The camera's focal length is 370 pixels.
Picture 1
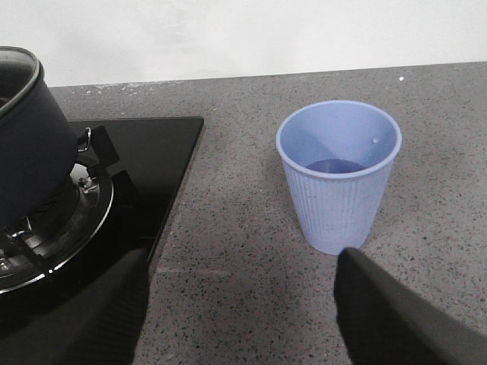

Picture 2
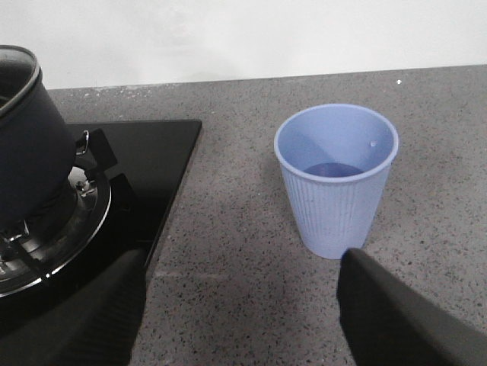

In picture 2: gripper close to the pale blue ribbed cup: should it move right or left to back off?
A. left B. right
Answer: A
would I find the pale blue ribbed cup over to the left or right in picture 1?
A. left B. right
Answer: B
